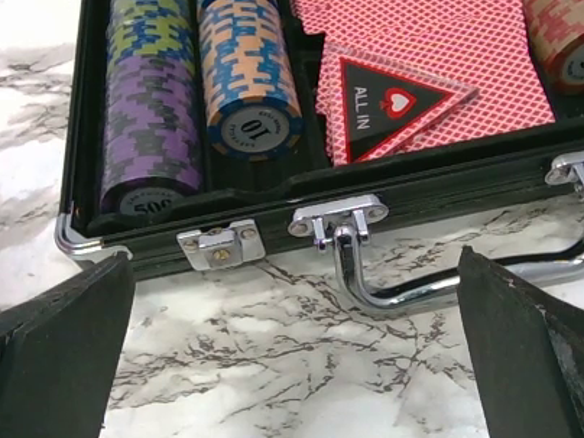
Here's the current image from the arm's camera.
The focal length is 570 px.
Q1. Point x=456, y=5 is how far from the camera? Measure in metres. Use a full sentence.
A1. From the viewpoint of this photo, point x=456, y=5 is 0.252 metres away.

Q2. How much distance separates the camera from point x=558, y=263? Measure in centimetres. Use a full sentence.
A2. From the lens, point x=558, y=263 is about 20.9 centimetres away.

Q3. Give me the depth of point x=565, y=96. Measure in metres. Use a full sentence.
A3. Looking through the camera, point x=565, y=96 is about 0.246 metres away.

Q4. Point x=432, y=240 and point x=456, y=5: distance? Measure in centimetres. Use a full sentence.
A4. In the real scene, point x=432, y=240 and point x=456, y=5 are separated by 11.1 centimetres, point to point.

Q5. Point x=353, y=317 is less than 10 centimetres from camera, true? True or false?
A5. false

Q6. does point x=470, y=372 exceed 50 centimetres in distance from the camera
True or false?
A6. false

